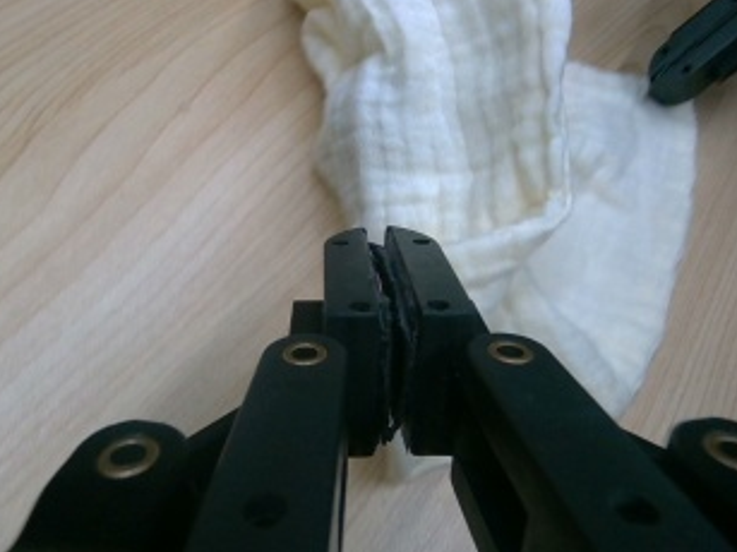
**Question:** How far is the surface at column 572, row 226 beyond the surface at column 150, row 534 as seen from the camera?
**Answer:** about 14.1 cm

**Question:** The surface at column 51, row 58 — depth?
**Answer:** about 17.3 cm

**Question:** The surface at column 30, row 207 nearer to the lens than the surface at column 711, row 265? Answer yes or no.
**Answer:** yes

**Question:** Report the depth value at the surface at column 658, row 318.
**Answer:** about 18.0 cm

